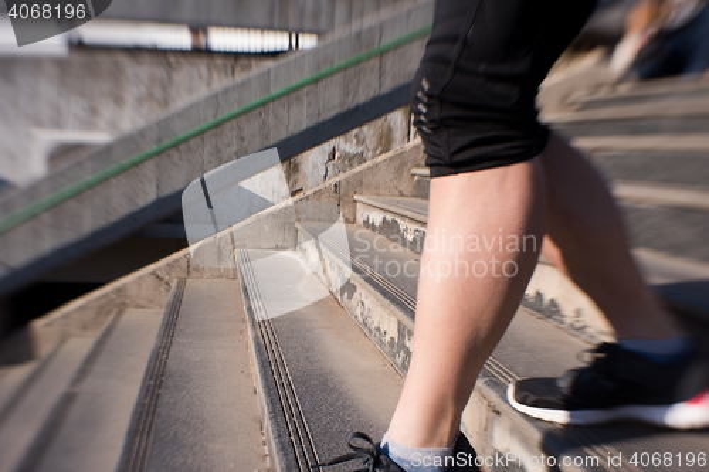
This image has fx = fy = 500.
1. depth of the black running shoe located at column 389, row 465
566 millimetres
